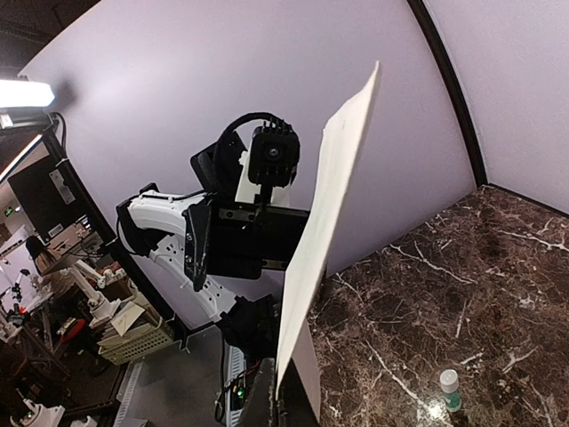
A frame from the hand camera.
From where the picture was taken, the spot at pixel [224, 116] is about 68.6 centimeters away.
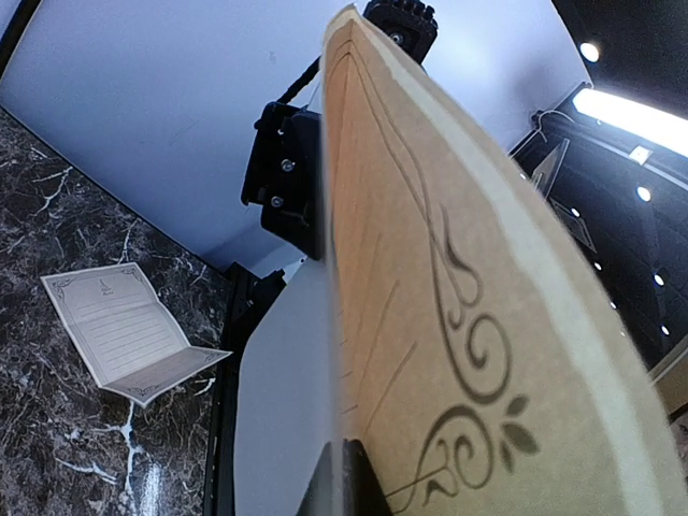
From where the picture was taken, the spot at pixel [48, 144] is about 59.6 centimeters away.
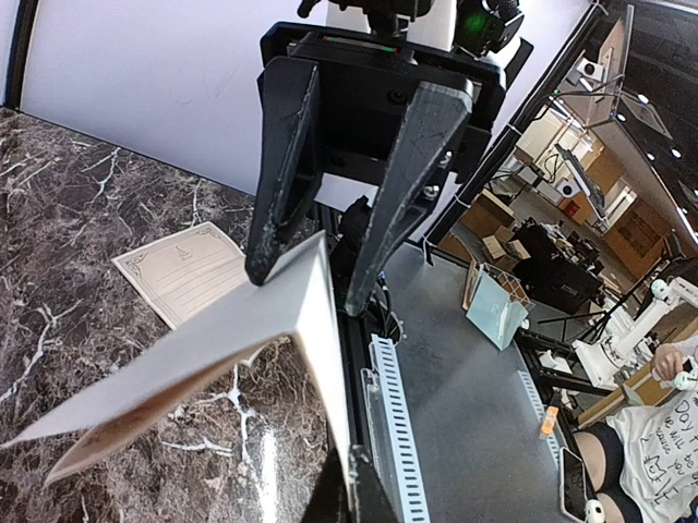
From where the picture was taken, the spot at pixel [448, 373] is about 59.0 centimeters away.
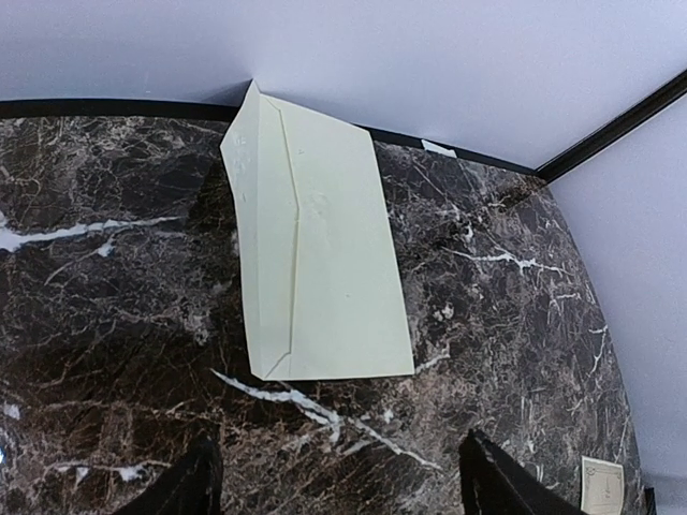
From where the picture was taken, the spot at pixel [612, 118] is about 51.7 centimeters away.
